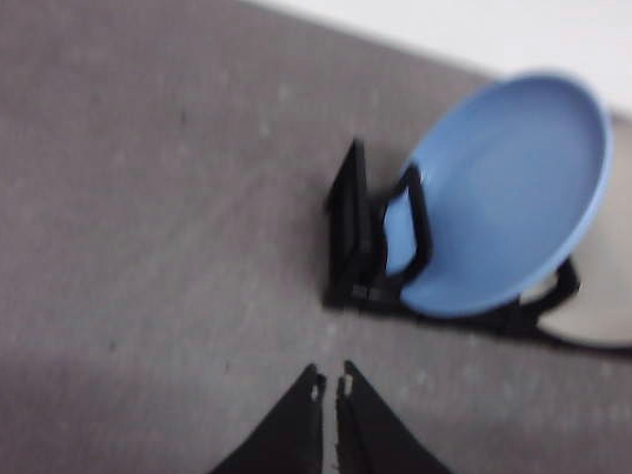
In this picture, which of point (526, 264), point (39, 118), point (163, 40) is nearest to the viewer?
point (526, 264)

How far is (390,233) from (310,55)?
0.304 metres

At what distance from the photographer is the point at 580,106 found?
35.6 centimetres

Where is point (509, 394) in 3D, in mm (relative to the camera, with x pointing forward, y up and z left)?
(413, -124, -151)

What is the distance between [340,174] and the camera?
467 millimetres

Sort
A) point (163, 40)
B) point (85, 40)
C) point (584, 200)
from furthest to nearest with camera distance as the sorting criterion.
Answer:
point (163, 40) > point (85, 40) > point (584, 200)

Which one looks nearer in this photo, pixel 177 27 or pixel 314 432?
pixel 314 432

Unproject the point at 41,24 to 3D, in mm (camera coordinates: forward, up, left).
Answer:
(539, 208, 268)

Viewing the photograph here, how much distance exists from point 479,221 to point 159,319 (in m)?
0.250

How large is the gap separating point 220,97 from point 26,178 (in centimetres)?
20.8

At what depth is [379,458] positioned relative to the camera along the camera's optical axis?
0.084 meters

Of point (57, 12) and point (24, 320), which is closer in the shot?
point (24, 320)

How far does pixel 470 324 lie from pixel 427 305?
0.065m

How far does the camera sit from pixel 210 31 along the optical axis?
0.624 meters

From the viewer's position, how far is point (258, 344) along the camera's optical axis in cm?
37.7

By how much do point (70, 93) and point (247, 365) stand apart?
11.83 inches

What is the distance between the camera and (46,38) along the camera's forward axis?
0.526 meters

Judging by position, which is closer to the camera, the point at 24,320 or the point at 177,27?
the point at 24,320

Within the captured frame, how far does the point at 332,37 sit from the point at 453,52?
178 mm

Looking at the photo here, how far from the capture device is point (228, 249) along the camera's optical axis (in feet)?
1.393

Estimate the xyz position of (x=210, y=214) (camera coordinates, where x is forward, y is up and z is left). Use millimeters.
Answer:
(444, 18, 87)

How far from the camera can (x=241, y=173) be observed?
48.6 cm

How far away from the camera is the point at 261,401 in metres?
0.350
